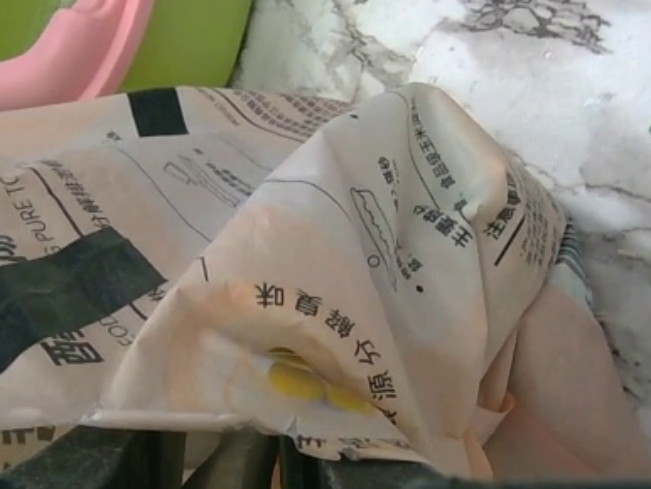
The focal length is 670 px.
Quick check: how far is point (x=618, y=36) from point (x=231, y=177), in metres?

about 0.137 metres

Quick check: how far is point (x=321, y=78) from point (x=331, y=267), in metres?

about 0.227 metres

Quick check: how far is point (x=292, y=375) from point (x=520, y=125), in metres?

about 0.170 metres

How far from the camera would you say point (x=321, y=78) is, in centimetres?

about 32.7 centimetres

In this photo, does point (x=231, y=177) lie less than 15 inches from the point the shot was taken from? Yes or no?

yes

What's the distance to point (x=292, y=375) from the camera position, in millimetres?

about 107 millimetres

